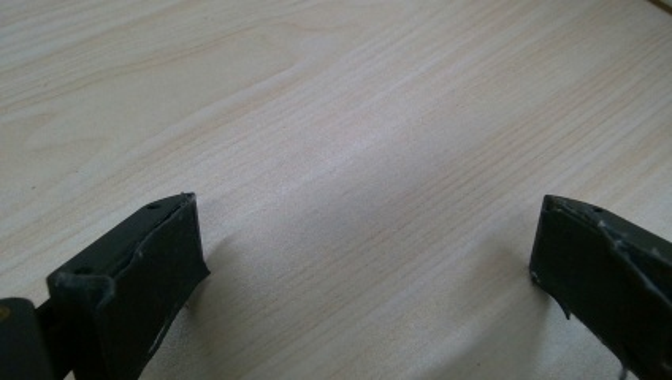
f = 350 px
viewer distance to the spot at column 184, row 146	8.5 cm.
real distance the spot at column 184, row 146 to the spot at column 286, row 292	4.4 cm.
more remote of the spot at column 286, row 292 and the spot at column 143, row 53	The spot at column 143, row 53.
direct distance the spot at column 617, row 174–the spot at column 644, row 201	0.8 cm.
